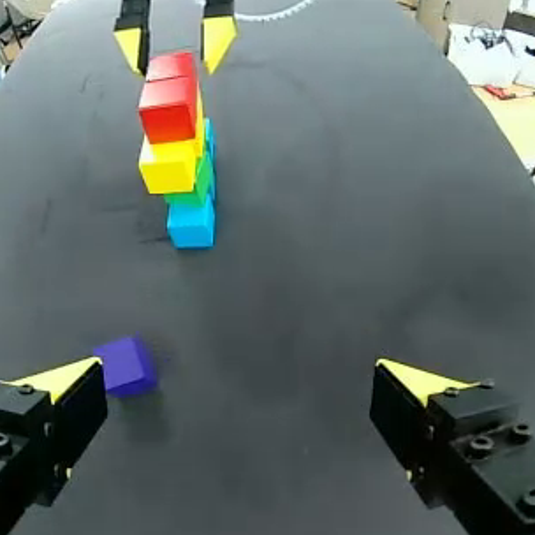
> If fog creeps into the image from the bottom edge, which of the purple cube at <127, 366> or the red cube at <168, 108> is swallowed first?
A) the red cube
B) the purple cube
B
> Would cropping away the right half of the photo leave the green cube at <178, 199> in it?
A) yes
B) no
A
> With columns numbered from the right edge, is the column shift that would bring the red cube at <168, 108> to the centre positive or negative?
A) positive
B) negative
B
